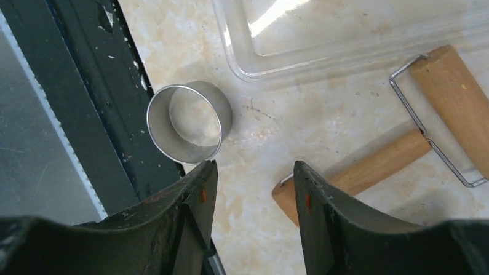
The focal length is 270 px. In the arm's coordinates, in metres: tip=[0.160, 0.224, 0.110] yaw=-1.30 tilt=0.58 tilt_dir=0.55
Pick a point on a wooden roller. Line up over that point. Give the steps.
Wooden roller: at (440, 73)
Going straight down, the gripper lands at: (274, 118)
Error right in the picture ≈ 0.116 m
Error up in the picture ≈ 0.048 m
Picture right, in the arm's axes = (cos(yaw), sin(yaw)) = (cos(-1.30), sin(-1.30)) = (0.267, -0.964)
Picture up, in the arm's axes = (-sin(yaw), cos(yaw)) = (0.964, 0.267)
Move = error right × picture right + error up × picture up = 0.116 × (0.267, -0.964) + 0.048 × (0.964, 0.267) = (0.077, -0.099) m
Target = tip + move = (0.160, 0.224) + (0.077, -0.099) = (0.237, 0.125) m
Distance to move = √(0.077² + (-0.099)²) = 0.125 m
Lined up already (within 0.02 m)? 0.125 ≥ 0.02, so no
